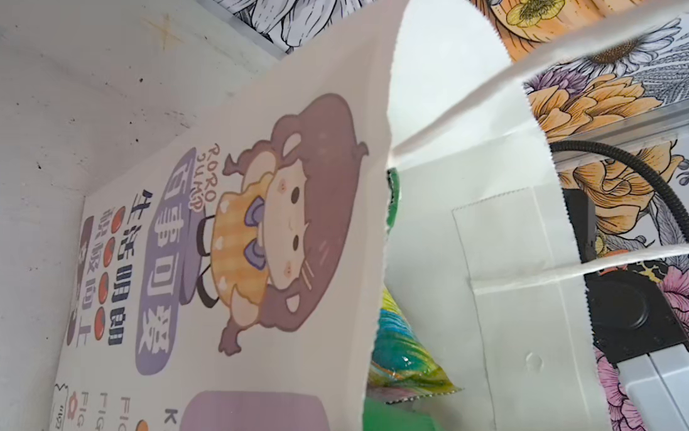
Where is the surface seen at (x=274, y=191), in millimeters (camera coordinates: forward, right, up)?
(127, -21, 7)

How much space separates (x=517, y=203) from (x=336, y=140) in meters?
0.139

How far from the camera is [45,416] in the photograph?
25.3 centimetres

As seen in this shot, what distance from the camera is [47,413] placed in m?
0.254

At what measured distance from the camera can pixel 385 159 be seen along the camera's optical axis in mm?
97

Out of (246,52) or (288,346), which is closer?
(288,346)

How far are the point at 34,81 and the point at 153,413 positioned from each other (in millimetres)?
245

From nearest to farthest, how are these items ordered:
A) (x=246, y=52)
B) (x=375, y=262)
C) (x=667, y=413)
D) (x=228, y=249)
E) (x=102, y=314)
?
(x=375, y=262) < (x=228, y=249) < (x=102, y=314) < (x=667, y=413) < (x=246, y=52)

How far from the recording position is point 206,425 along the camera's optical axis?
0.127 m

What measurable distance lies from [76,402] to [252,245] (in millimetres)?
167

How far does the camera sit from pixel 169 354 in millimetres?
153

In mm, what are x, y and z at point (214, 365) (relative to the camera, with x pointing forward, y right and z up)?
(130, -40, -43)

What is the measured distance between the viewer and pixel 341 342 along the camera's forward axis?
9.2cm

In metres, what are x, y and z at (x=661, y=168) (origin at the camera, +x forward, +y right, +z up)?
(0.669, 0.502, 0.069)

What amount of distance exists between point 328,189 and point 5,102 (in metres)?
0.275

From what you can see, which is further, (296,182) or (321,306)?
(296,182)

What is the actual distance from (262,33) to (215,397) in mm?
455

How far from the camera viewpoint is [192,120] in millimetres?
380

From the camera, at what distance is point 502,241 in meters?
0.223

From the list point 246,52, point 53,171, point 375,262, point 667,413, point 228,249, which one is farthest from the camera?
point 246,52

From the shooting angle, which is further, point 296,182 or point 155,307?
point 155,307

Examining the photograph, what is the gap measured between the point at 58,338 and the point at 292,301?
23.5 centimetres

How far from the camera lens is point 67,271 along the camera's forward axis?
279mm
